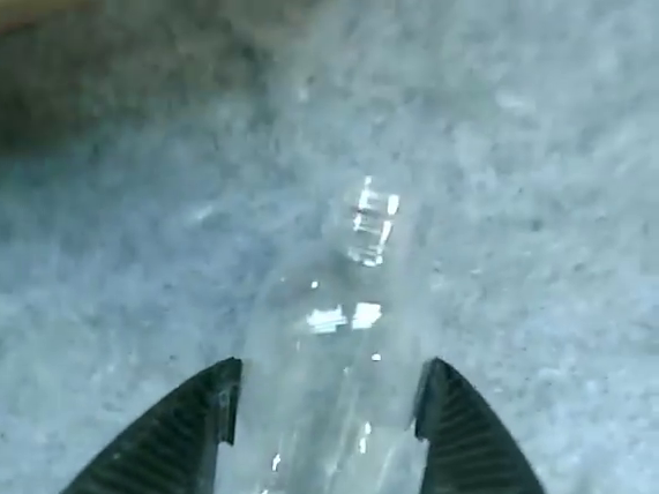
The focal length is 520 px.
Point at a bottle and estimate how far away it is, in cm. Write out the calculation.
Pixel: (331, 357)
Edges: (244, 360), (418, 371)
Apparent size = √((418 − 244)² + (371 − 360)²) = 174 px
True size ≈ 4.5 cm
Distance from the camera = focal length × true size / apparent size = 520 × 4.5 / 174 = 13.4 cm
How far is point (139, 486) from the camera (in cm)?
8.4
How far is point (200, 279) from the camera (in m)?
0.129
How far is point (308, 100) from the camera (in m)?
0.111
